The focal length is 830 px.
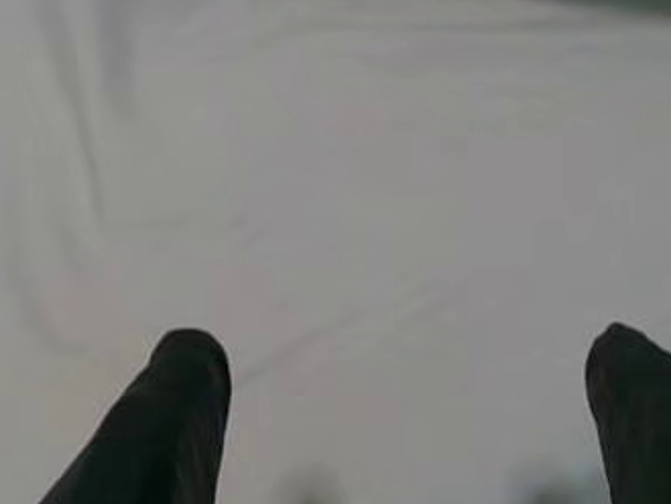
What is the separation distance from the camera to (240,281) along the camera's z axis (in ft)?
0.936

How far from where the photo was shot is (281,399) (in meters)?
0.261

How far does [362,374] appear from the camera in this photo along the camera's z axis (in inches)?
10.24

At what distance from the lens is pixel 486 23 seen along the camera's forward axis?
0.317 meters

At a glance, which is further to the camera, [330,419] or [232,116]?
[232,116]

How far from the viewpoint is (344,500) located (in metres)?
0.243

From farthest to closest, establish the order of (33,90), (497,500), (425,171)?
(33,90) > (425,171) > (497,500)

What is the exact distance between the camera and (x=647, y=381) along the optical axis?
0.093m

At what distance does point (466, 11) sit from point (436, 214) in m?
0.093

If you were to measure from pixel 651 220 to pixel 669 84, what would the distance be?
0.180 ft

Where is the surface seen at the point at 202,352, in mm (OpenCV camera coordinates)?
(-16, 12, 102)

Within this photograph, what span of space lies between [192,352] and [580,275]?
7.34 inches

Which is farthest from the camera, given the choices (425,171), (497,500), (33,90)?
(33,90)

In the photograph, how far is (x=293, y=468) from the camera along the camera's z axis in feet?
0.820

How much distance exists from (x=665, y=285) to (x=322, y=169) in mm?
123

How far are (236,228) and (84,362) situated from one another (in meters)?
0.069

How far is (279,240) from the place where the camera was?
29.0cm

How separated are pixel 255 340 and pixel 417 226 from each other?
0.217 ft

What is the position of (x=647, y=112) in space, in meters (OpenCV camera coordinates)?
(0.107, -0.048, 0.283)

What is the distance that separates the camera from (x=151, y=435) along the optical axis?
0.080 m

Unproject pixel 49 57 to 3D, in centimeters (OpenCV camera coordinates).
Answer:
(-12.6, -8.6, 36.5)

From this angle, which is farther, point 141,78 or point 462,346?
point 141,78
